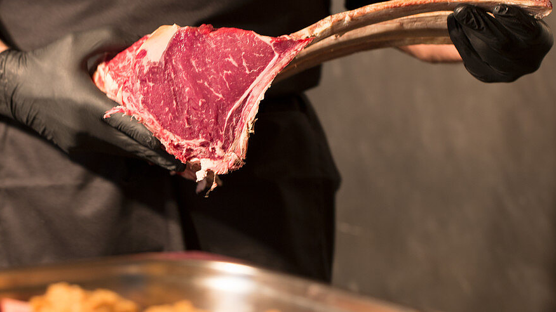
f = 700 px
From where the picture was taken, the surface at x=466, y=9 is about sixty-five centimetres away.
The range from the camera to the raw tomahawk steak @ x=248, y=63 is sixty-eight centimetres.
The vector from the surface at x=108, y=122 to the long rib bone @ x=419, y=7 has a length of thirty-three centimetres.
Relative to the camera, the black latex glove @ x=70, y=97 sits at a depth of seventy-four centimetres.
